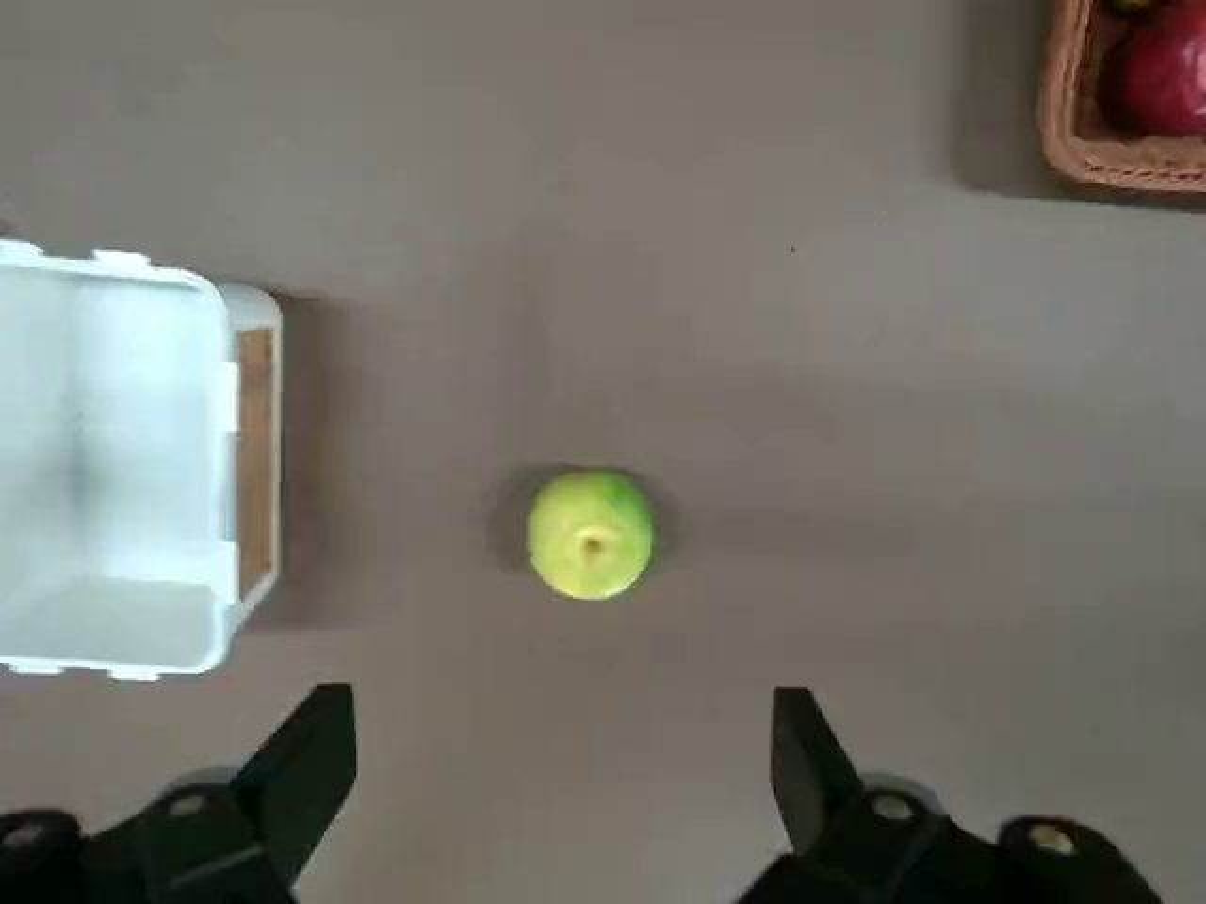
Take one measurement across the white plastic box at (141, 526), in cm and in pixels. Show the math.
True size ≈ 22.9 cm
Edge pixels: (141, 257), (141, 678)
Apparent size = 678 - 257 = 421 px
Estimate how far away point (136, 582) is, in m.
0.48
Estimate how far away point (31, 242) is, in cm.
44.7
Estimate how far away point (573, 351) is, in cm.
48.3
